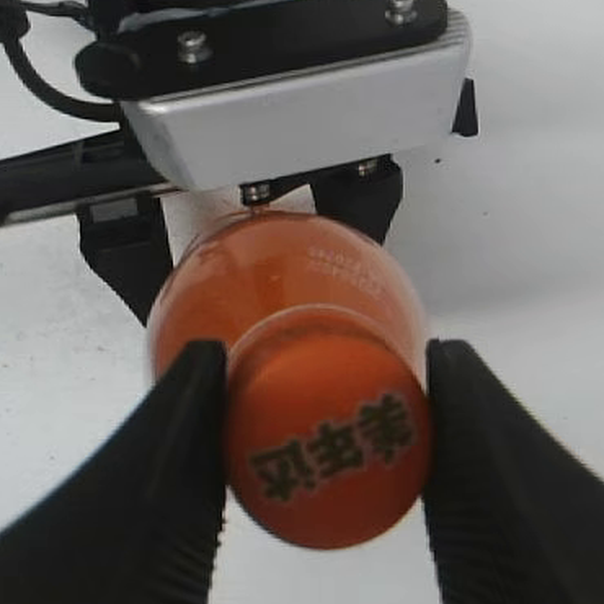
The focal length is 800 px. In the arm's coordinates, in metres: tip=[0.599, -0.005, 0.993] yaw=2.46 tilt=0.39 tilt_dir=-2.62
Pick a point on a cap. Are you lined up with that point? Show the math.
Cap: at (327, 443)
Spot straight below the gripper: (329, 401)
Gap right in the picture ~ -0.004 m
Gap up in the picture ~ 0.000 m
Picture right, in the arm's axes = (cos(yaw), sin(yaw)) = (cos(2.46), sin(2.46)) = (-0.777, 0.630)
Picture up, in the arm's axes = (-sin(yaw), cos(yaw)) = (-0.630, -0.777)
Move = gap right * picture right + gap up * picture up = -0.004 * (-0.777, 0.630) + 0.000 * (-0.630, -0.777) = (0.003, -0.003) m
New position = tip + move = (0.599, -0.005) + (0.003, -0.003) = (0.602, -0.008) m
Distance to move = sqrt(0.003**2 + (-0.003)**2) = 0.004 m
Lined up (within 0.02 m)? 0.004 < 0.02, so yes
